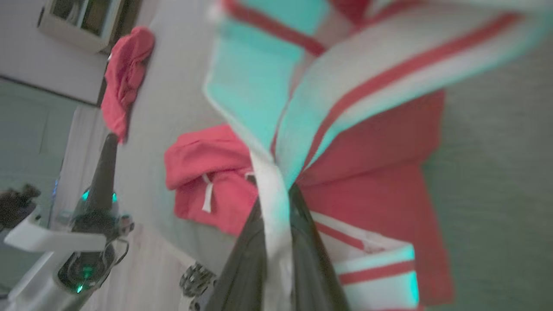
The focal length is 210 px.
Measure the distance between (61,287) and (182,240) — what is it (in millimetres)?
139

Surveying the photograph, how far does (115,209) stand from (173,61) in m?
0.283

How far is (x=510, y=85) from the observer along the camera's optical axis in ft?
0.389

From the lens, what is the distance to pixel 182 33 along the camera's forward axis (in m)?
0.377

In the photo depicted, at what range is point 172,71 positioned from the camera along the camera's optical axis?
0.376 m

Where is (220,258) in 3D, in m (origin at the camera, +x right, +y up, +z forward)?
(-0.072, -0.107, 0.267)

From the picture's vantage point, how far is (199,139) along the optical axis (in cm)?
23.6

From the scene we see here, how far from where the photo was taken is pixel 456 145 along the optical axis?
0.432 feet

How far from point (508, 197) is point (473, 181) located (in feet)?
0.062

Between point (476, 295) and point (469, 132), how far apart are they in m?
0.100

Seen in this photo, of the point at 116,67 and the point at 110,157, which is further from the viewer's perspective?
the point at 116,67

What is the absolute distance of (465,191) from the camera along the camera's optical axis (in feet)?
0.421

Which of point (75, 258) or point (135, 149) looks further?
point (135, 149)

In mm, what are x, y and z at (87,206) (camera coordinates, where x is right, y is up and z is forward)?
(-203, -35, 222)

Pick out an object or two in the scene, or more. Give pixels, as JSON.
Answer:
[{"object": "garment", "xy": [380, 143]}]

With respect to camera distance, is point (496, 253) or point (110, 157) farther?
point (110, 157)

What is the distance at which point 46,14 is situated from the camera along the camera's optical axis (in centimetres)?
125.7

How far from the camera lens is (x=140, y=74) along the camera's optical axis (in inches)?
17.52
